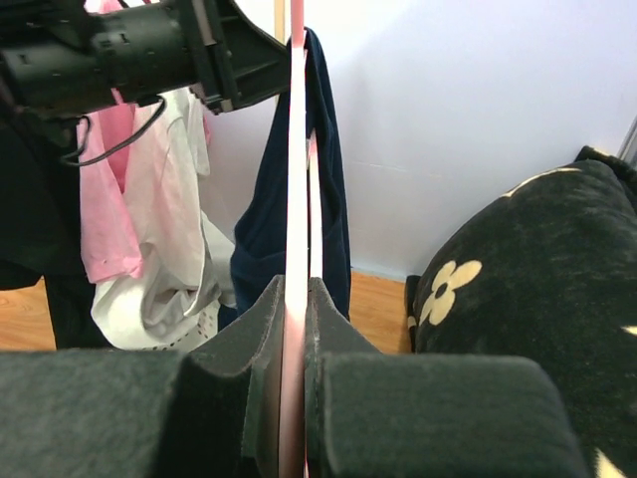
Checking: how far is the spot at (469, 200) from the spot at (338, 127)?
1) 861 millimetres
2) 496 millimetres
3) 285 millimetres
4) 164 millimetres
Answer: 3
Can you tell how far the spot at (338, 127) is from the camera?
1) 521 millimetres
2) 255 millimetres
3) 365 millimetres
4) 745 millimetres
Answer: 4
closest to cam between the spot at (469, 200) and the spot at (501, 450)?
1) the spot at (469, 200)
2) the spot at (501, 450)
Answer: 2
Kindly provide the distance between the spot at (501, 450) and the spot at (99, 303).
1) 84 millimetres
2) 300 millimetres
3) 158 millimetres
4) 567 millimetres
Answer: 4
